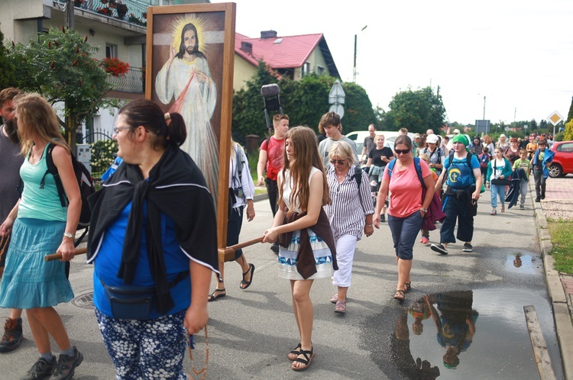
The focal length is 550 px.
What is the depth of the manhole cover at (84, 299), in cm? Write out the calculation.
Edges: (71, 301), (93, 301)
Physical span ~ 21.6 cm
Apparent span = 93 - 71 = 22 px
Distance from the camera = focal length * physical span / apparent span = 550 * 21.6 / 22 = 540.0 cm
